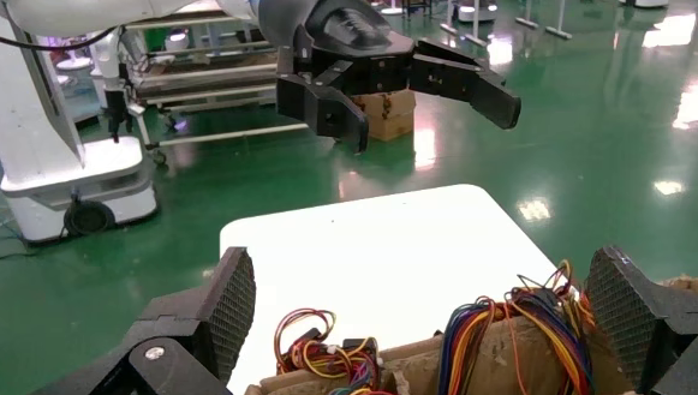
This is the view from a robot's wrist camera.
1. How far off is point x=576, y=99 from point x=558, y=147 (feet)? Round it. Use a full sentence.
The straight-line distance between point x=558, y=147 and point x=576, y=99 is 2 ft.
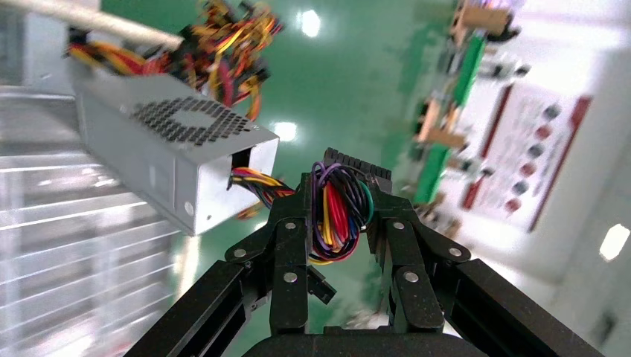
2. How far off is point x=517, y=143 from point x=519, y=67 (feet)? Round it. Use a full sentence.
The straight-line distance between point x=519, y=67 and point x=517, y=143 is 3 ft.
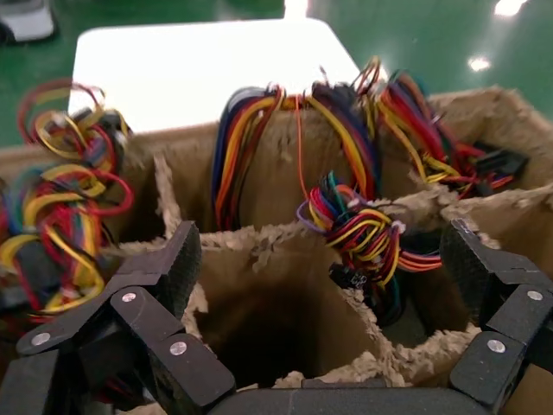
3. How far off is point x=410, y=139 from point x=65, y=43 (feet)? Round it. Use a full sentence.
The straight-line distance between point x=65, y=43 and point x=410, y=139 is 7 ft.
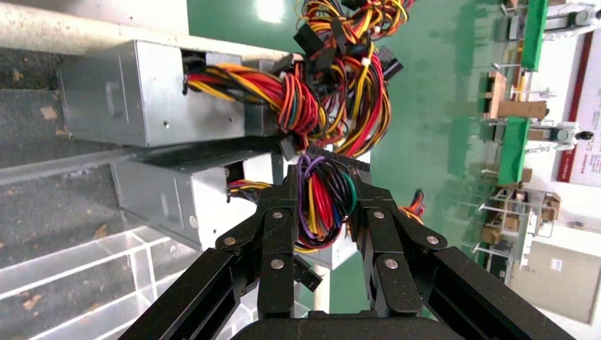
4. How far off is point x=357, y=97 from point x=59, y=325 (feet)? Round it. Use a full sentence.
The straight-line distance between point x=59, y=325 and point x=357, y=97 is 1 ft.
